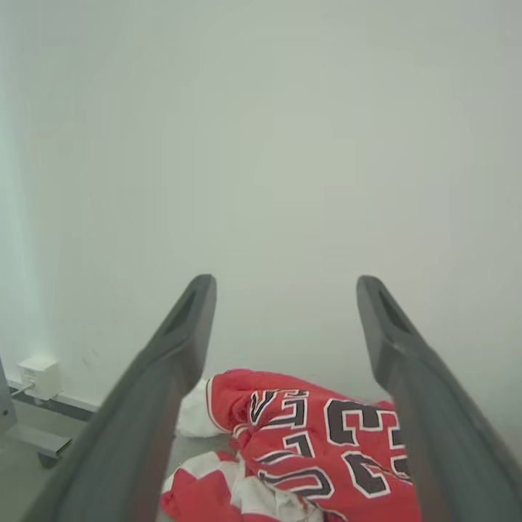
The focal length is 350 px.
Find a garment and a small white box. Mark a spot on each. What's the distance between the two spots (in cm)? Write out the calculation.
Garment: pixel (317, 441), depth ≈ 27.3 cm
Small white box: pixel (39, 372), depth ≈ 85.4 cm
Gap in the image plane ≈ 62.6 cm
Depth gap = 85.4 - 27.3 = 58.1 cm
Distance = sqrt(gap in the image plane^2 + depth gap^2) = sqrt(62.6^2 + 58.1^2) = 85.4 cm
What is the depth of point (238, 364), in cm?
70.5
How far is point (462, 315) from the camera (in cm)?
55.1
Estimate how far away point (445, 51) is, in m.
0.48
